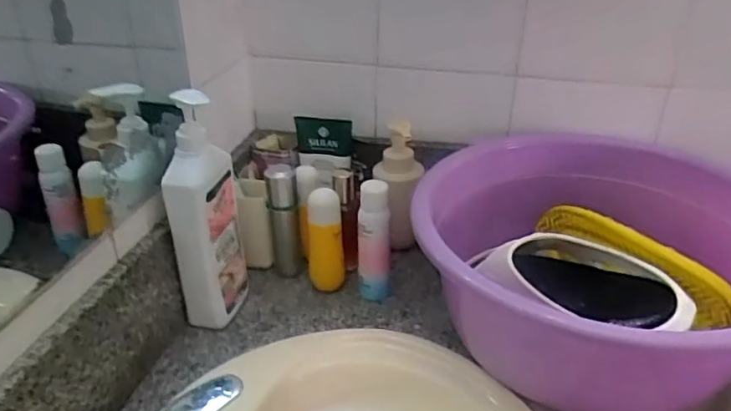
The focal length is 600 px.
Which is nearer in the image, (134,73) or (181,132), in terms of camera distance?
(181,132)

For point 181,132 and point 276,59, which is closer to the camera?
point 181,132

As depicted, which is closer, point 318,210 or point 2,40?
point 318,210

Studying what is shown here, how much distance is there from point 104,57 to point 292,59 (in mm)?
342

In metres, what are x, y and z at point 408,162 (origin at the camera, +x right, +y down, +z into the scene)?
(0.062, -0.063, 0.869)

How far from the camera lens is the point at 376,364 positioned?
714mm

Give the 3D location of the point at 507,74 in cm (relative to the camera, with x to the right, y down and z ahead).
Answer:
(19.5, -18.0, 82.6)

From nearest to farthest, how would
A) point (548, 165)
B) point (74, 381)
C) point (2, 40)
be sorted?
1. point (74, 381)
2. point (548, 165)
3. point (2, 40)

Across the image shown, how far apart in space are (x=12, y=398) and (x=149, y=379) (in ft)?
0.67

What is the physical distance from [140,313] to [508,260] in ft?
1.36

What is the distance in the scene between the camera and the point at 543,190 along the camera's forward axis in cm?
85.9

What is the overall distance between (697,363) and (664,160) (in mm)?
370

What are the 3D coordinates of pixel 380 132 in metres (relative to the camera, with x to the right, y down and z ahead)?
(0.024, -0.115, 0.941)

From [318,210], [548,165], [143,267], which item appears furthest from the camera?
[548,165]

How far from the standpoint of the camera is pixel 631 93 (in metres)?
0.85

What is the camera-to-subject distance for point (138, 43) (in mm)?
948

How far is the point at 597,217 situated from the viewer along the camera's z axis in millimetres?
782

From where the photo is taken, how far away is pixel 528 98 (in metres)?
0.86

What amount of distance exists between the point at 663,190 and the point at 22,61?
1047mm

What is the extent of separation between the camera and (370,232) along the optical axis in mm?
772

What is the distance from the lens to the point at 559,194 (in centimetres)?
86.3

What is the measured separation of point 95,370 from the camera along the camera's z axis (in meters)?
0.61

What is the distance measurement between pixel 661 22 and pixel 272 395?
798 millimetres
